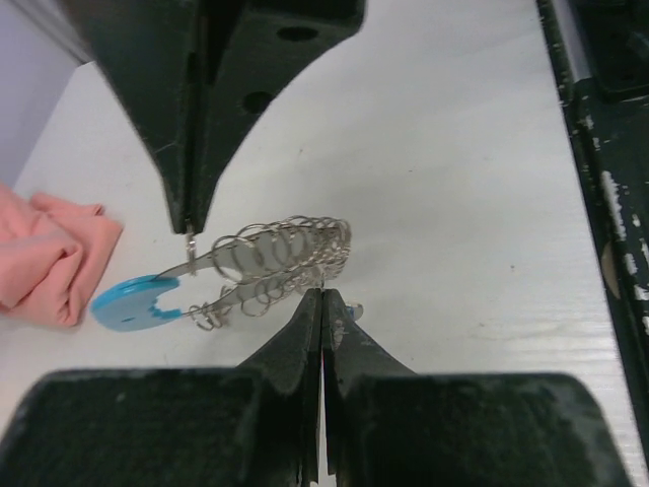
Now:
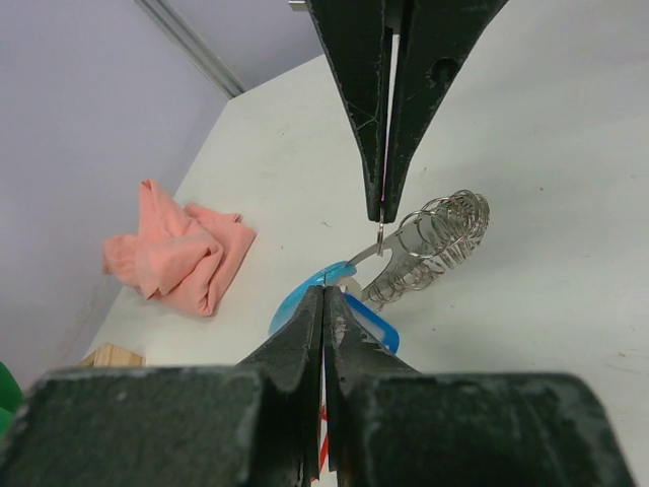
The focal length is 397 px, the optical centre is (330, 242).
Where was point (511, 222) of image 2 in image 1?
[385, 205]
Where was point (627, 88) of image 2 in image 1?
[478, 74]
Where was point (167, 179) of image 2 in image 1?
[3, 163]
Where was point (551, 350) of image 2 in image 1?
[425, 327]
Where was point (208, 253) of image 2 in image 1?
[64, 254]
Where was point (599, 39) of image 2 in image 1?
[454, 24]
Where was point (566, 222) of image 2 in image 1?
[433, 203]
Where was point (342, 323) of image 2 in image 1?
on the gripper
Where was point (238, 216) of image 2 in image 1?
[100, 207]
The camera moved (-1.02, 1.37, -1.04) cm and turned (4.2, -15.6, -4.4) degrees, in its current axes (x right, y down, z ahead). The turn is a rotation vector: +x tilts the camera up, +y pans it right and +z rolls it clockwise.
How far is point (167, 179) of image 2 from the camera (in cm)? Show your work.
Same point in image 1: (3, 163)
Lens distortion: small
Corrected for the turn = (3, 163) rotated by (-4.2, 15.6, 4.4) degrees = (161, 186)
Parallax in y = 186 - 179 = 7 px, too small to triangulate
Depth by eye ~ 71.4 cm
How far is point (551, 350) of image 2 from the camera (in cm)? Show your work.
Same point in image 1: (425, 327)
Lens distortion: small
Corrected for the turn = (425, 327) rotated by (-4.2, 15.6, 4.4) degrees = (545, 382)
Parallax in y = 382 - 350 = 32 px
Pixels from centre = 382 - 242 = 140 px
Depth = (focal length * move down - pixels from centre * move ahead) / parallax = (397 * 1.37 - 140 * (-1.04)) / 32 = (543.89 - (-145.6)) / 32 = 689.49 / 32 = 21.5 cm
